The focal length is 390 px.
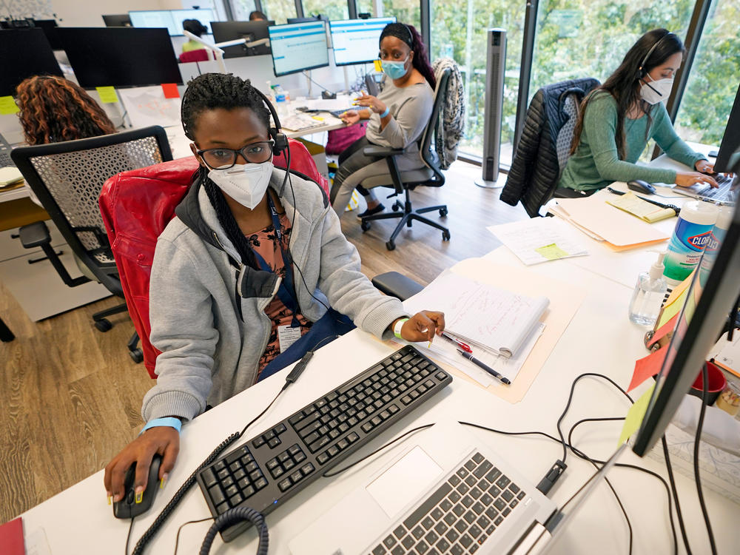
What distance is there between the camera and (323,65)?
3.22 meters

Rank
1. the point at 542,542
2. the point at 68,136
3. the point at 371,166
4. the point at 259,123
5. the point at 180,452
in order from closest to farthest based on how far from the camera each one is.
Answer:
1. the point at 542,542
2. the point at 180,452
3. the point at 259,123
4. the point at 68,136
5. the point at 371,166

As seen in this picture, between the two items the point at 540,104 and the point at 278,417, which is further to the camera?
the point at 540,104

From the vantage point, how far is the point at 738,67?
2.10 meters

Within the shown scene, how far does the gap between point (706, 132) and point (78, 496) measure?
3.27 metres

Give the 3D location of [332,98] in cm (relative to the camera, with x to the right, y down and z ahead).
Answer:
(-30, -145, 314)

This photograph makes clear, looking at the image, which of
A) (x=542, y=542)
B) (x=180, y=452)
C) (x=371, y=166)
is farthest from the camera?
(x=371, y=166)

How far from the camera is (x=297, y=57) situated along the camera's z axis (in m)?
2.97

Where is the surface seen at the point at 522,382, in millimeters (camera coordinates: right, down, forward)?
(287, 199, 731)

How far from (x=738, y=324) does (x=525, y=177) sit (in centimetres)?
125

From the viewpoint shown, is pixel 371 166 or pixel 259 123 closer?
pixel 259 123

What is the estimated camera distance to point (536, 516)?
1.66ft

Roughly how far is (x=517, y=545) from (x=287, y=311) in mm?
802

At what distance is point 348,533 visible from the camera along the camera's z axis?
1.69ft

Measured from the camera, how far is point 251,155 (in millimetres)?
905

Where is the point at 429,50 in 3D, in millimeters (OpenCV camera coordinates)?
(576, -2194, 3746)

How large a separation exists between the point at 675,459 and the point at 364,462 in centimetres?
46

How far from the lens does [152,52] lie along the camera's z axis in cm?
238

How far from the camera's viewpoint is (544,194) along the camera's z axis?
1.85 metres

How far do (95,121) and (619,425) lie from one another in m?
2.01

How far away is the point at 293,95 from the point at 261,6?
3192 mm

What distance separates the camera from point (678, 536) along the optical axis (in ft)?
1.67

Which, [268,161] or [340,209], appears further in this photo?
[340,209]
